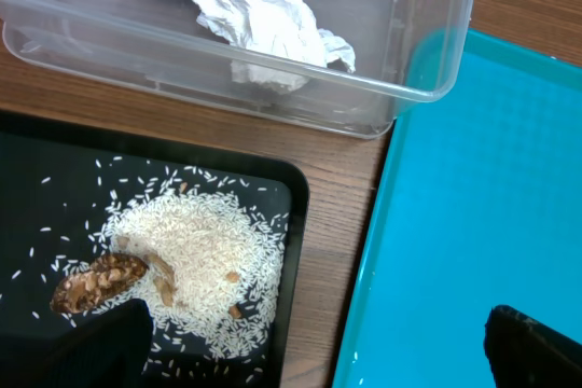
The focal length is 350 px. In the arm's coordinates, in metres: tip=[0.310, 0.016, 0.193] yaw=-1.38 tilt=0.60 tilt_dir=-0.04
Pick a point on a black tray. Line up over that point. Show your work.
Black tray: pixel (32, 149)
Spot straight below the gripper: (282, 265)
Gap right in the image ≈ -0.195 m
Gap up in the image ≈ 0.089 m
Image right, in the arm's axes = (cos(yaw), sin(yaw)) = (cos(-1.38), sin(-1.38)) = (0.190, -0.982)
Image up, in the arm's axes = (-sin(yaw), cos(yaw)) = (0.982, 0.190)
Move = gap right · image right + gap up · image up = -0.195 · (0.190, -0.982) + 0.089 · (0.982, 0.190) = (0.050, 0.208) m
New position = tip + move = (0.310, 0.016) + (0.050, 0.208) = (0.360, 0.224) m
Distance to move = √(0.050² + 0.208²) = 0.214 m
Lined up before moving (within 0.02 m)? 0.214 ≥ 0.02, so no
